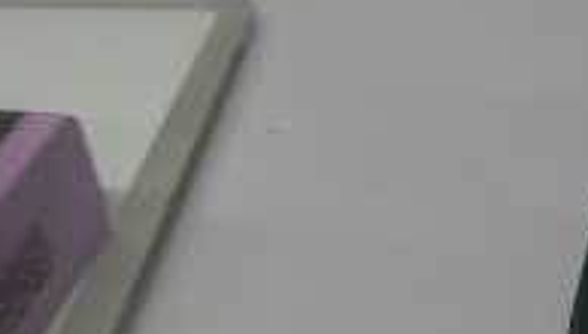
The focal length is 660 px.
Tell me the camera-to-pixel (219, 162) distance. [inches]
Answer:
About 10.0in.
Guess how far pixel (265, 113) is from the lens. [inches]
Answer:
It's roughly 10.9in from the lens.
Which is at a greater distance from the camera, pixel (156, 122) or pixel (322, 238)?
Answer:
pixel (156, 122)
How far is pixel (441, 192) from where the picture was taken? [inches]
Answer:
9.5in, roughly.
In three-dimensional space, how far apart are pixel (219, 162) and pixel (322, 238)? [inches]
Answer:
My estimate is 2.1in.
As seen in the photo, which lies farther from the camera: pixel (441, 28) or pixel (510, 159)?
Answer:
I think pixel (441, 28).
